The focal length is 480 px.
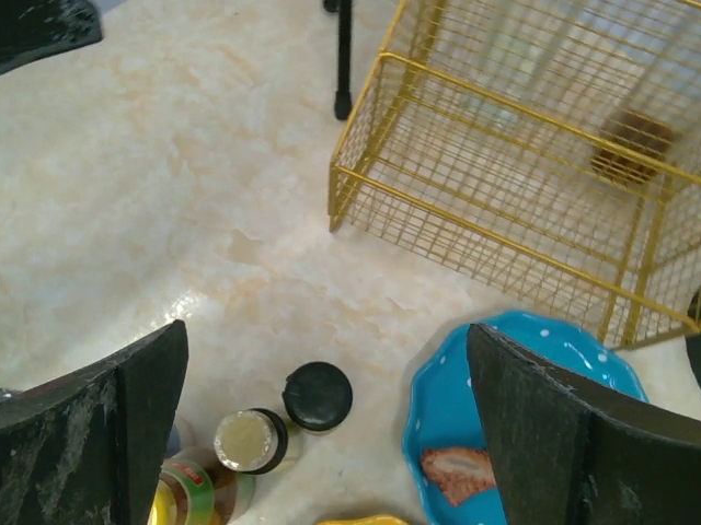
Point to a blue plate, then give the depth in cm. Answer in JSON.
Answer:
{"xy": [450, 398], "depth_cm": 37.5}

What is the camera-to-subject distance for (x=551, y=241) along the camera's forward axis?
44.0 centimetres

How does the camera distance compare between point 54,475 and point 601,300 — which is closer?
point 54,475

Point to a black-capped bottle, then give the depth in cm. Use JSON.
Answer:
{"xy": [318, 394], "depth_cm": 28.0}

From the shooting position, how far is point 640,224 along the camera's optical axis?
0.449 metres

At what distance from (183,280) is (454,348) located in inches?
9.30

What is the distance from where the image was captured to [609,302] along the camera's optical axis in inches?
16.64

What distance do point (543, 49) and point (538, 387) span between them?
0.419 m

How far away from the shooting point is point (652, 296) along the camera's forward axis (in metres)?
0.422

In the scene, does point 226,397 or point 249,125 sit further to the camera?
point 249,125

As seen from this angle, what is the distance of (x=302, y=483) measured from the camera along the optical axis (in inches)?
14.01

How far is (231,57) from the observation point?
0.500 metres

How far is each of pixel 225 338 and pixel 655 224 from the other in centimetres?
38.1

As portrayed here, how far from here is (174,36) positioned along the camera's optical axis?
507mm

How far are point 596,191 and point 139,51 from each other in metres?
0.489

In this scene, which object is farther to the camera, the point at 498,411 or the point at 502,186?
the point at 502,186

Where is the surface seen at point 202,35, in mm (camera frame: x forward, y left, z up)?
(510, 162, 247)

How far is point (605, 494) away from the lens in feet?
0.243

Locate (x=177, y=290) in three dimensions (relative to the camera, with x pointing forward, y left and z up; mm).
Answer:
(406, 149, -24)
